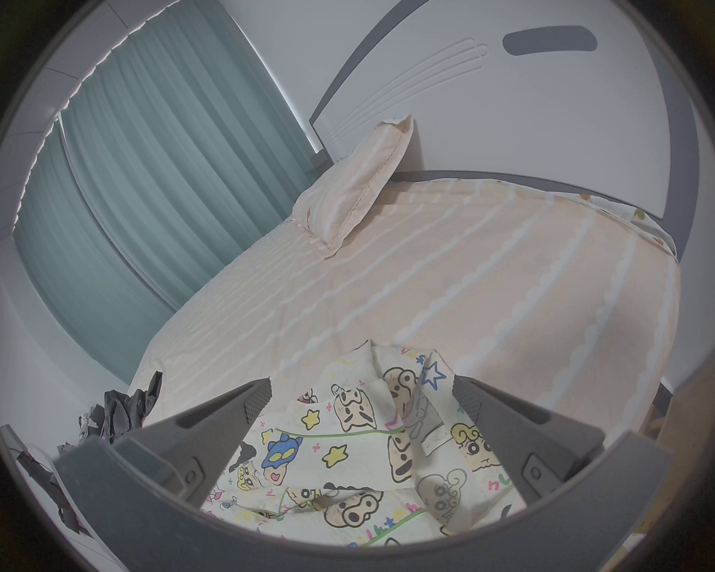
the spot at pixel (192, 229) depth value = 116.3 cm.
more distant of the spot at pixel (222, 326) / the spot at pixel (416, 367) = The spot at pixel (222, 326).
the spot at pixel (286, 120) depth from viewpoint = 111.9 cm.
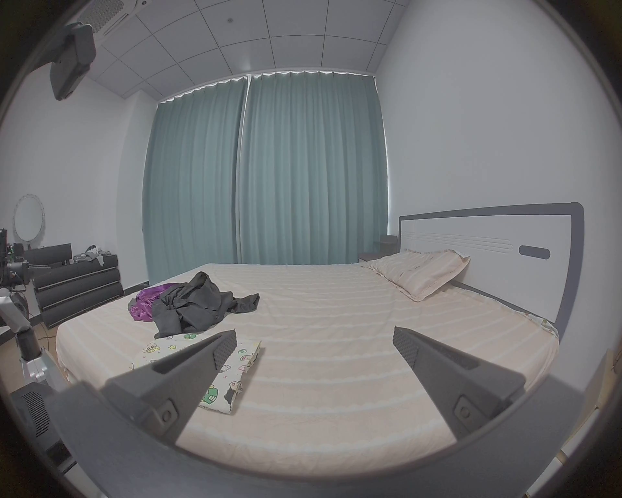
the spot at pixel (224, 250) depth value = 185.8 cm.
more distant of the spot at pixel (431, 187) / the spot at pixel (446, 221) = The spot at pixel (431, 187).
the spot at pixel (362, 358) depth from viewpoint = 38.6 cm.
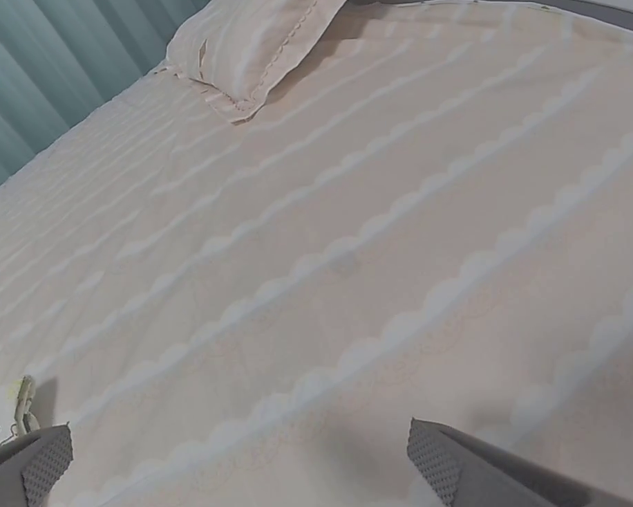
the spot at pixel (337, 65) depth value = 46.4 cm.
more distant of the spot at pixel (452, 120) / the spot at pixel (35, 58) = The spot at pixel (35, 58).
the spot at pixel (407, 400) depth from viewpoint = 17.4 cm.
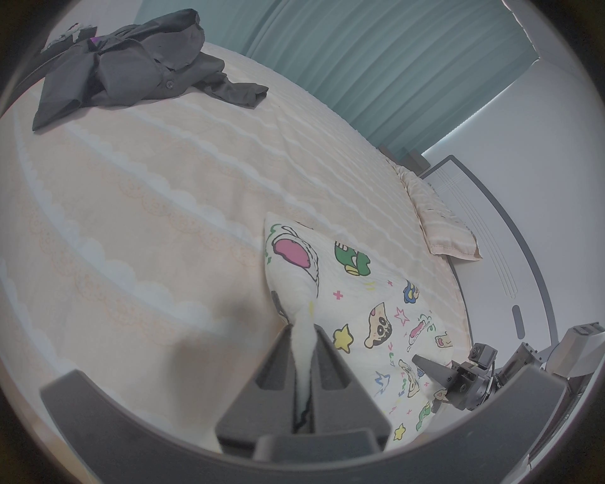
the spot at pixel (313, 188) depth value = 23.7 cm.
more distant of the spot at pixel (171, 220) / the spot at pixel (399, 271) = The spot at pixel (399, 271).
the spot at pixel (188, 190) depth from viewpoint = 12.5 cm.
